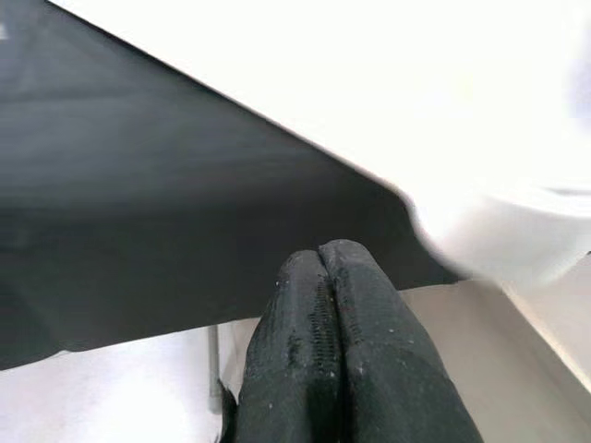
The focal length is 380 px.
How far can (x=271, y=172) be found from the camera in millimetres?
198

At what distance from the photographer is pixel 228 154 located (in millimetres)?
204

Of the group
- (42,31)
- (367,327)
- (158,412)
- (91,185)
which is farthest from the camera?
(158,412)

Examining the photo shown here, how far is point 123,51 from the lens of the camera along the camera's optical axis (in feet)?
0.899

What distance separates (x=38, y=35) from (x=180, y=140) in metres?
0.177

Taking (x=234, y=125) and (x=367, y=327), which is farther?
(x=234, y=125)

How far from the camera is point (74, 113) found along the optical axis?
0.220m

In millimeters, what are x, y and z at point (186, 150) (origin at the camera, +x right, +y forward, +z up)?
(-61, 205, 38)

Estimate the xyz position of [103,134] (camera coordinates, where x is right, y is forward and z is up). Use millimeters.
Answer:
(-110, 209, 48)

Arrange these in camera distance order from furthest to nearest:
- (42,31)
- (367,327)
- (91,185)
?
(42,31) → (91,185) → (367,327)

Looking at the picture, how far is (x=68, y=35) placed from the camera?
283 millimetres

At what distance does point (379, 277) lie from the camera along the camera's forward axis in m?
0.076

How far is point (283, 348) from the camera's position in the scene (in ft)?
0.201

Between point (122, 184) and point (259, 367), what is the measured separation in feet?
0.514

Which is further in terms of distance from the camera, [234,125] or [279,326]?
[234,125]

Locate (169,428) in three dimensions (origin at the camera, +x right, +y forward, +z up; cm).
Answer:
(-29.5, 84.6, -47.5)

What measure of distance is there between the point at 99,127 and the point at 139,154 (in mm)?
36

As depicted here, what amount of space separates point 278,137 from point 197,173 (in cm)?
5.0

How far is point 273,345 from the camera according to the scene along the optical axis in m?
0.062

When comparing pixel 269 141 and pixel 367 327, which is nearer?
pixel 367 327

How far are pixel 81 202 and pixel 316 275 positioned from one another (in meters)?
0.154

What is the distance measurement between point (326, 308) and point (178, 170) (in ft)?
0.489

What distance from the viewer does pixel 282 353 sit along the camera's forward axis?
0.060 meters
